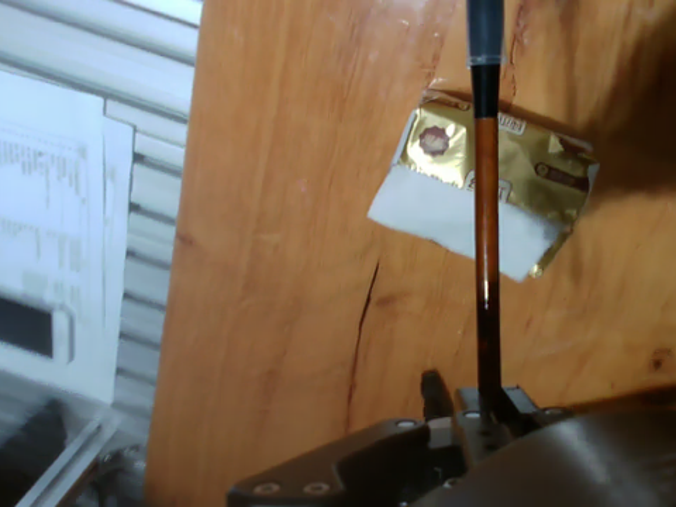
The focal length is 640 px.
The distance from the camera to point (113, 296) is 584 millimeters.
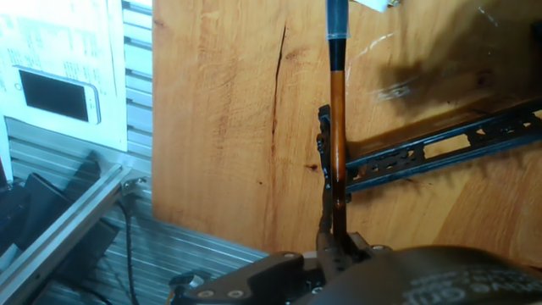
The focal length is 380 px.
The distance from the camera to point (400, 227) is 562 millimeters.
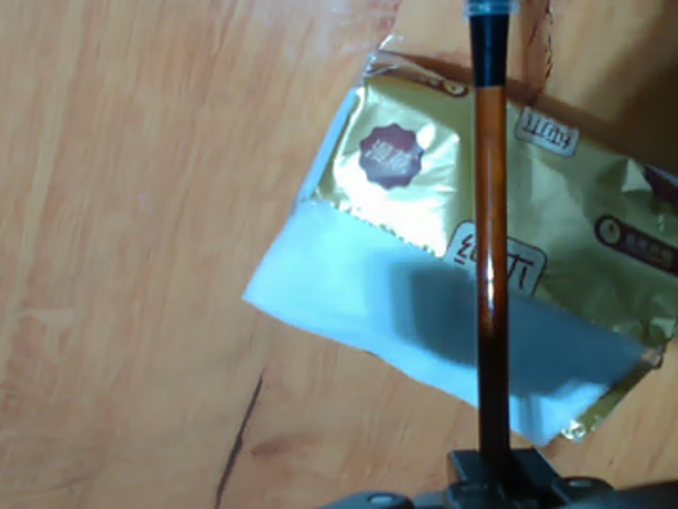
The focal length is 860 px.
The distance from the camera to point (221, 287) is 342 millimeters.
